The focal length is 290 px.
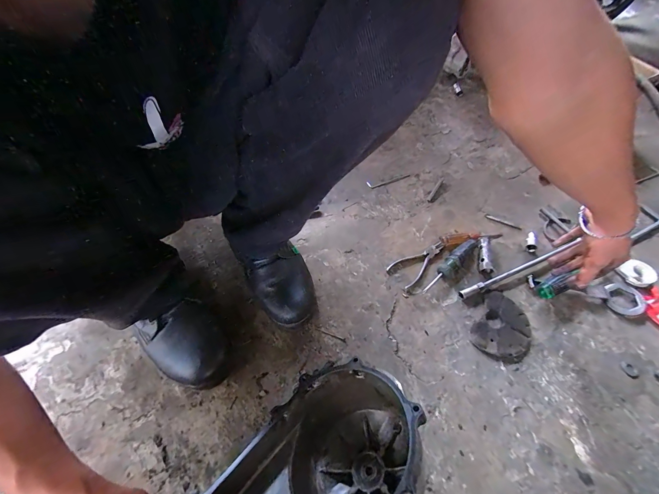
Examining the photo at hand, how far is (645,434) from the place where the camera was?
0.415 m

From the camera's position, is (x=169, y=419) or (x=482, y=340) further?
(x=482, y=340)

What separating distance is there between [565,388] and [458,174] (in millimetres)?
462

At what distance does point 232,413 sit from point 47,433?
199 millimetres

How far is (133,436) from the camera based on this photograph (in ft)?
1.290

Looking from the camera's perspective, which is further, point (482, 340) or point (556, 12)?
point (482, 340)

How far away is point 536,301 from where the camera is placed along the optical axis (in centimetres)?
52.8

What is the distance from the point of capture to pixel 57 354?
43.7 centimetres

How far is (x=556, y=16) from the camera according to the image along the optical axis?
184mm

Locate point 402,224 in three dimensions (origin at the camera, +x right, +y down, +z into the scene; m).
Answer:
(0.153, -0.048, 0.606)

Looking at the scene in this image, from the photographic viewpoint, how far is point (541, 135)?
12.22 inches

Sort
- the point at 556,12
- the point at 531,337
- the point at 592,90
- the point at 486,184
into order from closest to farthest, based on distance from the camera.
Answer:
the point at 556,12 → the point at 592,90 → the point at 531,337 → the point at 486,184

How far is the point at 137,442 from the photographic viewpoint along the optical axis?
390mm

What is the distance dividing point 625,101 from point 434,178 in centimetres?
47.0

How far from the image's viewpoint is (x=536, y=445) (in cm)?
40.8

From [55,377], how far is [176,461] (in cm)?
22.1

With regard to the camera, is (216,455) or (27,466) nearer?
(27,466)

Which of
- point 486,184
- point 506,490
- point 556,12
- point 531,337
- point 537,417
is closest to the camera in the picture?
point 556,12

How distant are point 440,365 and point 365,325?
0.430 feet

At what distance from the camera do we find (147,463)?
37.9cm

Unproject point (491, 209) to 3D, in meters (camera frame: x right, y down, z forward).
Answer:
(0.350, -0.081, 0.626)

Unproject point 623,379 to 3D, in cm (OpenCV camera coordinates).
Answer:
(46.1, 20.8, 45.5)

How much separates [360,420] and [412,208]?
42.2 cm
